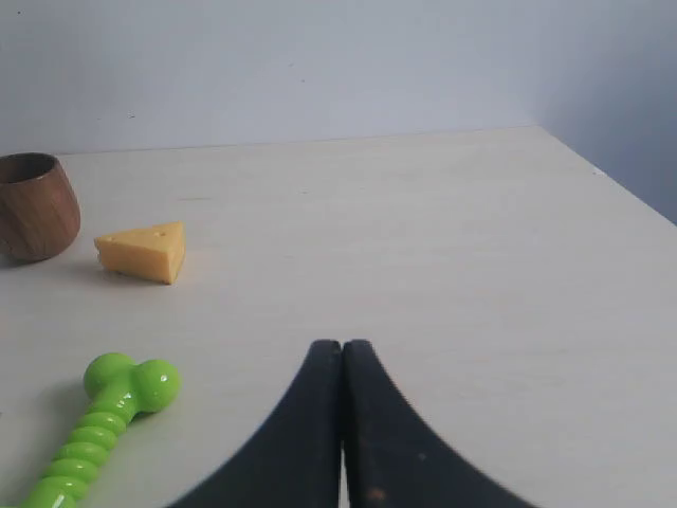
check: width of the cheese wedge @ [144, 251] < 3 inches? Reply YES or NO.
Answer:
YES.
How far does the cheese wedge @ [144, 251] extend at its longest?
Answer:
2.7 inches.
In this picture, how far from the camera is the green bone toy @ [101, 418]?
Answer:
11.3 inches.
